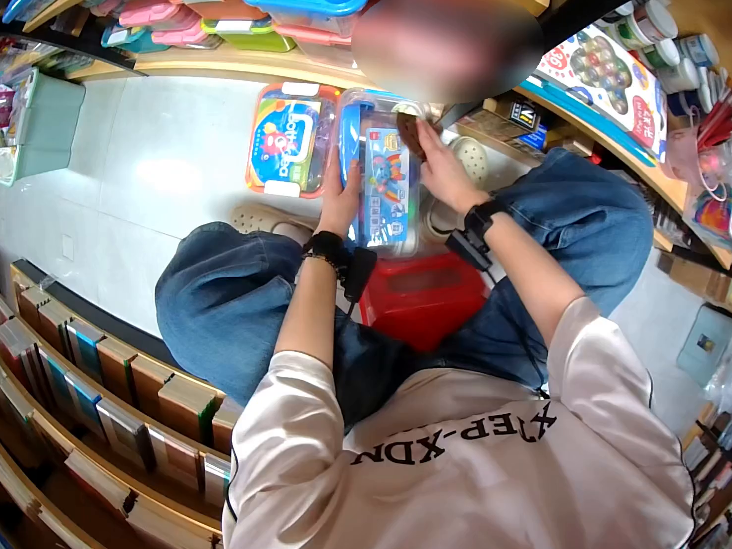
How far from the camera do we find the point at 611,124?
0.942ft

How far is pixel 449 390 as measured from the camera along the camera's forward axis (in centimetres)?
34.6

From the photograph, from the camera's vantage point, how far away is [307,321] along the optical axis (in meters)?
0.324

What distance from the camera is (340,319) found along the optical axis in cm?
40.0

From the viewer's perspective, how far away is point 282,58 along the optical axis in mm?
530

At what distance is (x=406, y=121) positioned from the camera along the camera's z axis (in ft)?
1.337

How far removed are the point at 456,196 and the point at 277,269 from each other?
25.9 cm

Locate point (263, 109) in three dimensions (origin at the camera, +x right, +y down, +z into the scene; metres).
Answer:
(-0.210, -0.336, 0.531)

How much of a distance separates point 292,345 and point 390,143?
0.318 metres

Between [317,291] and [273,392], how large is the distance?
0.417 ft

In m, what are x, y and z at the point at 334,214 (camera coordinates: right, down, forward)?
(-0.042, -0.080, 0.400)

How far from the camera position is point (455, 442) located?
0.251m

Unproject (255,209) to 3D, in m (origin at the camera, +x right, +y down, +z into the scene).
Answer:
(-0.259, -0.153, 0.672)

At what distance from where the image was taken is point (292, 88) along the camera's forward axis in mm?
524

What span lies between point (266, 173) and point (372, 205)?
27.2 centimetres

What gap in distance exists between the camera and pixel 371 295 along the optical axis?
0.601m
